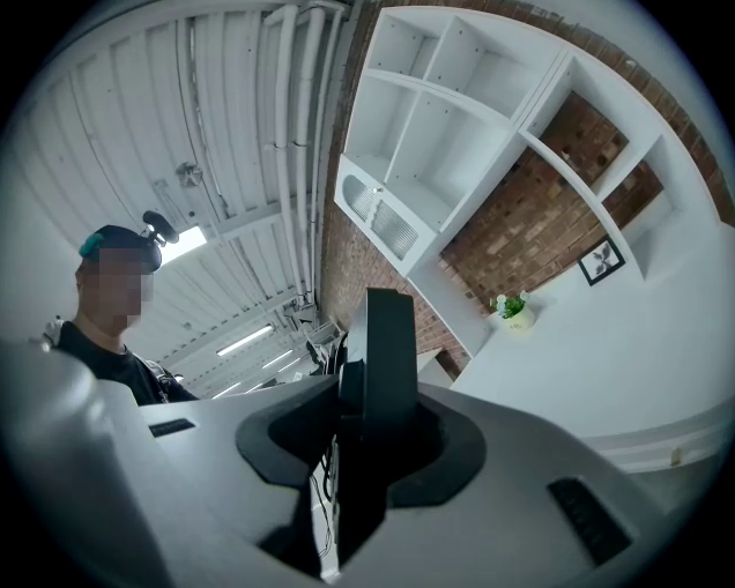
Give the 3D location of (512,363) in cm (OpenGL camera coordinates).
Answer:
(46.5, -22.3, -45.0)

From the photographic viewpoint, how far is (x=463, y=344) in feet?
2.287

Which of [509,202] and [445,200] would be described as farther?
[445,200]

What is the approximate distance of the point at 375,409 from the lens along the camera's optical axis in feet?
0.230

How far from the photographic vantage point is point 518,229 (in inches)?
21.49

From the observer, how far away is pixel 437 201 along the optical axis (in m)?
0.697

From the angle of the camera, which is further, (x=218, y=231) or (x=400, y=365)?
(x=218, y=231)

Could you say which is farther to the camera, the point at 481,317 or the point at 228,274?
the point at 228,274

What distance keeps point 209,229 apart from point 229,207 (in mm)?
303

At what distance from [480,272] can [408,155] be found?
24.22 inches

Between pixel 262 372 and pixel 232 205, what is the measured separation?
4.538 metres

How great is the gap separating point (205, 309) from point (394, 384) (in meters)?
3.105

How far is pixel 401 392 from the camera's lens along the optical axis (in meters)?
0.074

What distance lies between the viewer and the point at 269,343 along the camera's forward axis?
3.926 meters

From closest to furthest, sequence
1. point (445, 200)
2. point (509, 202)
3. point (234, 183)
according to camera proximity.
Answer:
point (509, 202) < point (445, 200) < point (234, 183)

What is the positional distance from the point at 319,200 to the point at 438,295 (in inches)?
57.82

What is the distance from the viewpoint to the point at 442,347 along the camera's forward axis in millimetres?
1216

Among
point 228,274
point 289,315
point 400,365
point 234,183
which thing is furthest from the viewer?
point 289,315

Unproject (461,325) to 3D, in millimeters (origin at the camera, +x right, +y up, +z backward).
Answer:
(428, -142, -741)

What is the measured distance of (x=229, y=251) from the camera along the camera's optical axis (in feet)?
5.554

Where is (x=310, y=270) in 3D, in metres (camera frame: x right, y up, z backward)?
(-0.832, 0.336, -2.489)

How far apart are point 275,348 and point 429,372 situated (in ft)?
14.008

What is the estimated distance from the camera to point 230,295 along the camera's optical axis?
7.318ft
